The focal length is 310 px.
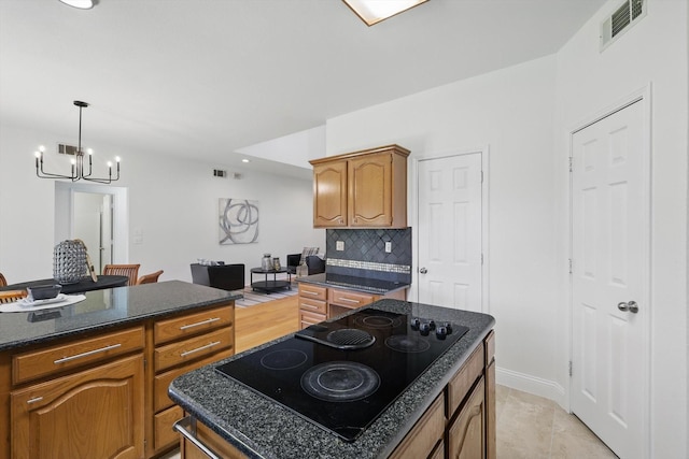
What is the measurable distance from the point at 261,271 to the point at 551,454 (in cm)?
544

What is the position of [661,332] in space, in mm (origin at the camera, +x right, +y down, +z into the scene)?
(1598, 521, 1545)

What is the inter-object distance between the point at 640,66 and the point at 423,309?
1.79 metres

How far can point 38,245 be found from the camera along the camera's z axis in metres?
4.32

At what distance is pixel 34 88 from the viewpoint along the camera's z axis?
3.01 meters

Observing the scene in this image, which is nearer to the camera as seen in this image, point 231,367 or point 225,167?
point 231,367

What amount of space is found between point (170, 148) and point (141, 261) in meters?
2.08

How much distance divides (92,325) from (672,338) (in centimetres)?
280

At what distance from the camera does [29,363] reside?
1291 mm

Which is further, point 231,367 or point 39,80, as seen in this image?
point 39,80

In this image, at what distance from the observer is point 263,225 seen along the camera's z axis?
25.3 ft

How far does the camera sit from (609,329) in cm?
191

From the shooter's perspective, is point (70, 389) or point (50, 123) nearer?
point (70, 389)

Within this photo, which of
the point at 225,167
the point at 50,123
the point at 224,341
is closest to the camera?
the point at 224,341

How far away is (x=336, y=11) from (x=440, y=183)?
5.63 feet

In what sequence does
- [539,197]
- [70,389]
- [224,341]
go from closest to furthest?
[70,389], [224,341], [539,197]

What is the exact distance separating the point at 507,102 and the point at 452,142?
54cm

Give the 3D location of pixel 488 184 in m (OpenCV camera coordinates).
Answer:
(1.29, -0.40, 2.74)

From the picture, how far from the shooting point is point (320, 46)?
7.77ft

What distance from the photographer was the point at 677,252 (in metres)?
1.47

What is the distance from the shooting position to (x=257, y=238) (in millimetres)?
7562

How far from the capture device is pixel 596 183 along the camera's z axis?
2.03m

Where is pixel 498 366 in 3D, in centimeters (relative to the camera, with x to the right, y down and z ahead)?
(136, 121, 271)
